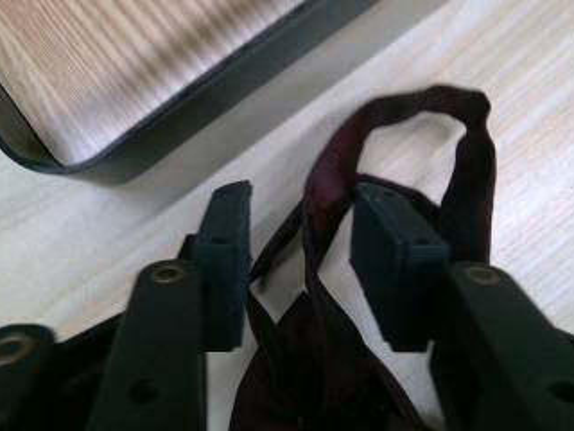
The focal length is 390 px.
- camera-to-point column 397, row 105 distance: 0.11 m
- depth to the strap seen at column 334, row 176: 0.11 m
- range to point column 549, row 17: 0.13 m
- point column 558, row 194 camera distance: 0.13 m
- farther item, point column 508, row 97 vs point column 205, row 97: point column 508, row 97
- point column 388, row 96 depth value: 0.11 m
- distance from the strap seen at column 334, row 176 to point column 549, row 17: 0.09 m
